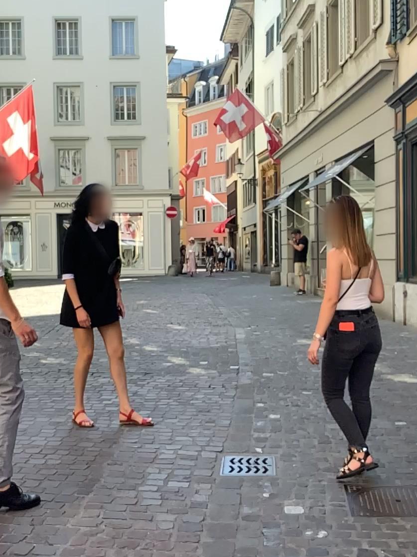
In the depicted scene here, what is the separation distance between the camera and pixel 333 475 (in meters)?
4.49

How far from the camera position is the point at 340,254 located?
4.42 m

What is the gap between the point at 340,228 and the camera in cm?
437

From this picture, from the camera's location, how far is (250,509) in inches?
155

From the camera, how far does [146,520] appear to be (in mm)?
3759

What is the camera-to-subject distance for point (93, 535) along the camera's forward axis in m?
3.57
